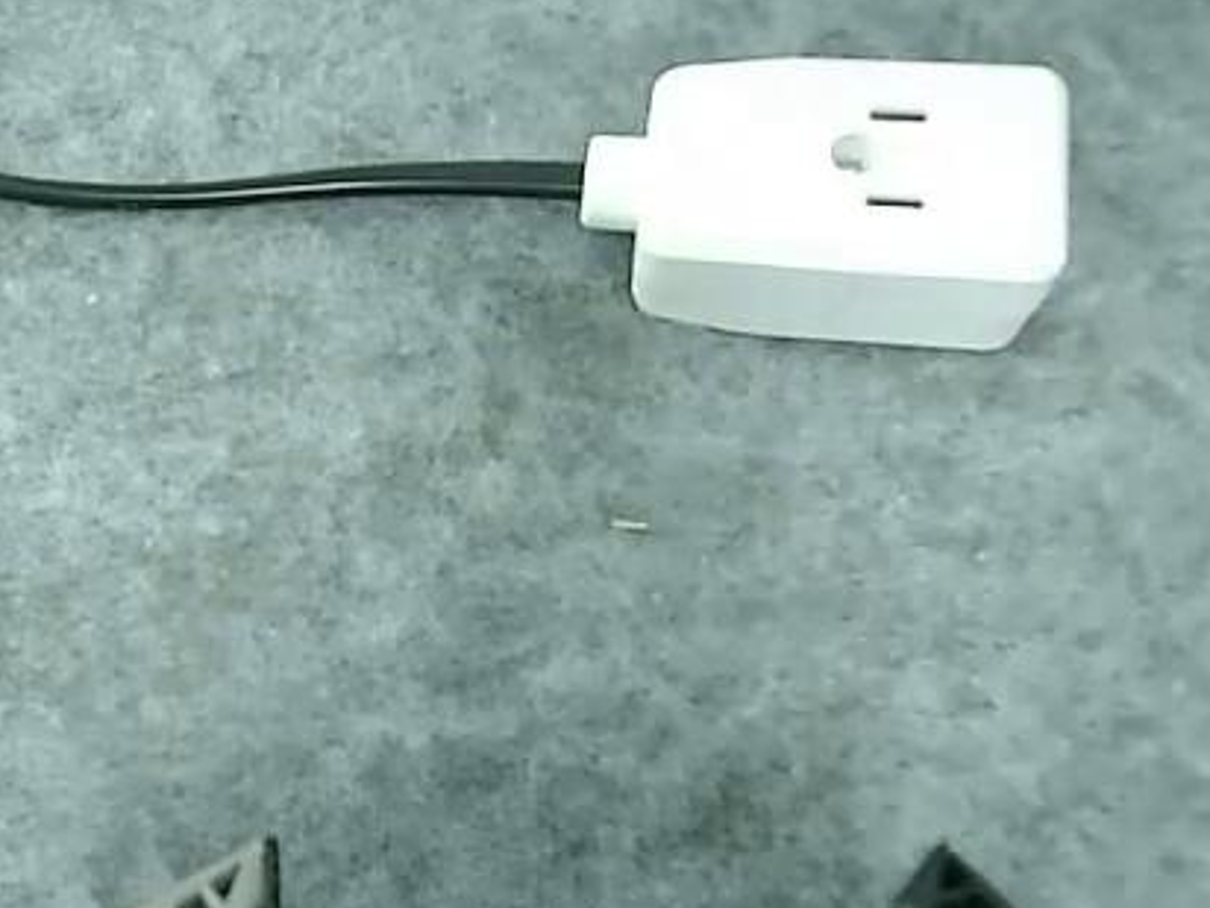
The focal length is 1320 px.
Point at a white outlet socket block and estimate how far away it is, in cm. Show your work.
Pixel: (847, 201)
Opposite edges: (582, 194), (1067, 210)
Apparent span = √((1067 - 582)² + (210 - 194)²) = 485 px
True span ≈ 5.6 cm
Depth = focal length × true span / apparent span = 1320 × 5.6 / 485 = 15.2 cm
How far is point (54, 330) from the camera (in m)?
0.173
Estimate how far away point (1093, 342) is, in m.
0.170
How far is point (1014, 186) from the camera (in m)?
0.155
